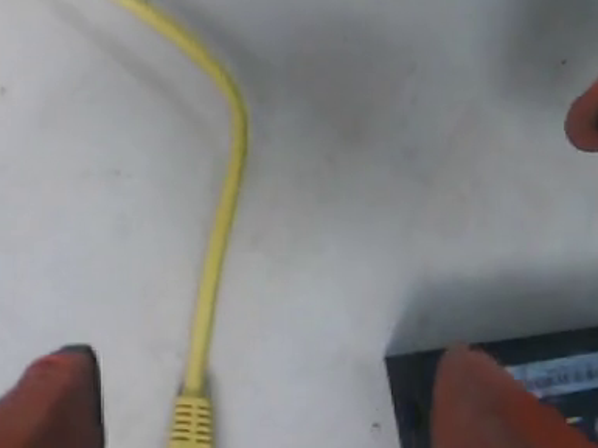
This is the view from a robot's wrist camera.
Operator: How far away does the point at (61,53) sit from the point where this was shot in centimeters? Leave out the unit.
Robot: 22
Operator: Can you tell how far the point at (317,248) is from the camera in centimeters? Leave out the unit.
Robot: 23
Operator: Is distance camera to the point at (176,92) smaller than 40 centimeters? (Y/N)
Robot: Y
